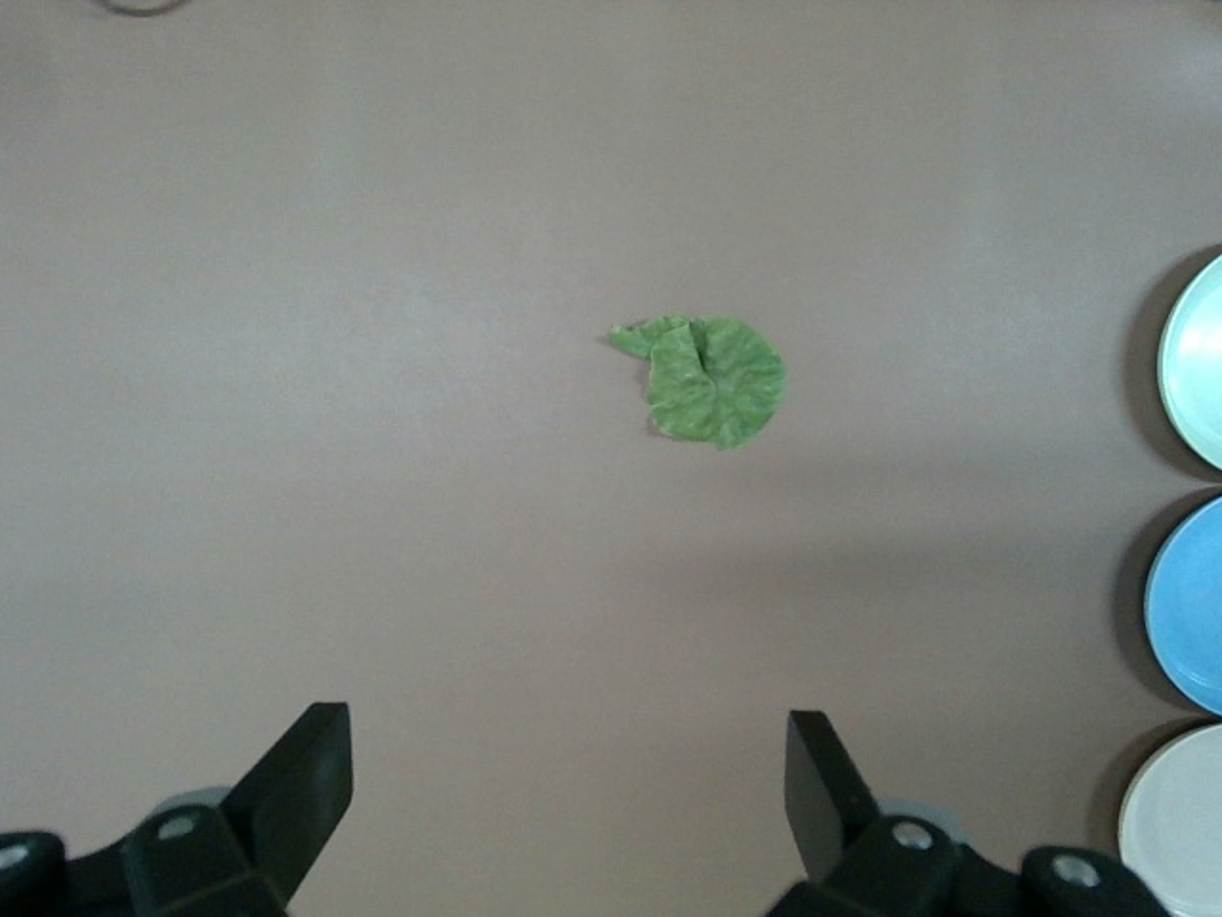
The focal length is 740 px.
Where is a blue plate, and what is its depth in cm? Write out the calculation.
Location: (1186, 577)
Edge pixels: (1183, 522), (1183, 694)
Span in pixels = 694 - 522 = 172 px
Actual span ≈ 14.4 cm
Distance = focal length * actual span / span in pixels = 740 * 14.4 / 172 = 62.0 cm
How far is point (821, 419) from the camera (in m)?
0.609
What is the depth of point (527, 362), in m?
0.605
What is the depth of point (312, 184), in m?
0.593
